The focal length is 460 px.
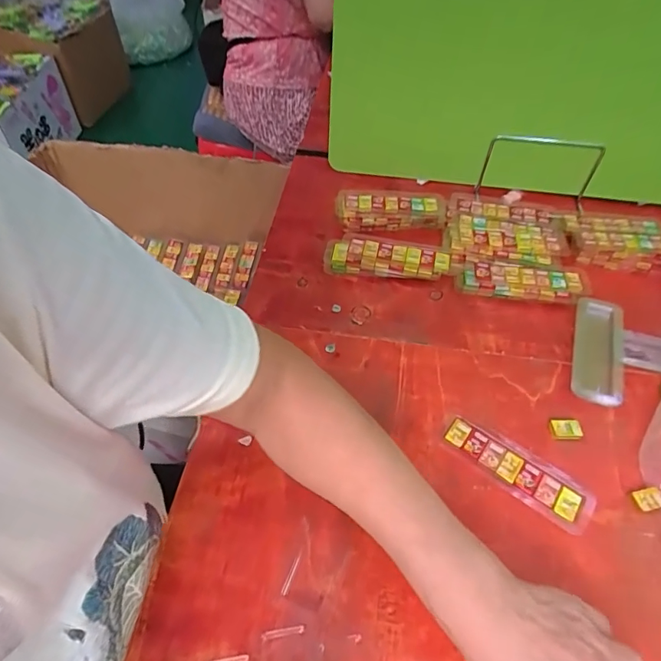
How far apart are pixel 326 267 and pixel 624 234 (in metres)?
0.382

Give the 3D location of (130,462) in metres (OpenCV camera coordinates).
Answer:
(-0.133, 0.087, 0.307)

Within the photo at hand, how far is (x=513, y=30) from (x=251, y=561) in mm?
446

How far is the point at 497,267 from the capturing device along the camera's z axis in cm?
54.1

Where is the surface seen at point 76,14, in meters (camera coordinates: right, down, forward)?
(-1.105, -1.372, 2.012)

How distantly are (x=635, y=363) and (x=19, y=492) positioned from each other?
1.785 feet

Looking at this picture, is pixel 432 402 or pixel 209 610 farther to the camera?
pixel 432 402

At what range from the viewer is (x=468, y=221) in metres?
0.607

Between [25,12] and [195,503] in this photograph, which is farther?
[25,12]

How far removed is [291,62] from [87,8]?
1509 millimetres

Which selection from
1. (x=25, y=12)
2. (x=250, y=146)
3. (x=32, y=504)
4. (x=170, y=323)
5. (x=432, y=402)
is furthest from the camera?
(x=25, y=12)

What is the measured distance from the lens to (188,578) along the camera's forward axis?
0.349m

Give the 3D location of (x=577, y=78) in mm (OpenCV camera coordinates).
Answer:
(244, -248, 456)

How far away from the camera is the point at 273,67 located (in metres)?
1.144

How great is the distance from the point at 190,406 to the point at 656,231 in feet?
2.016

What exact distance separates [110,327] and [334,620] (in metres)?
0.256

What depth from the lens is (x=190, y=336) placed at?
27.6cm

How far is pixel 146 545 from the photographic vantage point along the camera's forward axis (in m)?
0.305

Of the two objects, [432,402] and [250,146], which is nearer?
[432,402]

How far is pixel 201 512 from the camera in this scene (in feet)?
1.243

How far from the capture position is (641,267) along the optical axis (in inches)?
22.78

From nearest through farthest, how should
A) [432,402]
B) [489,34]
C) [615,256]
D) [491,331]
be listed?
1. [489,34]
2. [432,402]
3. [491,331]
4. [615,256]

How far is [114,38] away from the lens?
2.184 metres
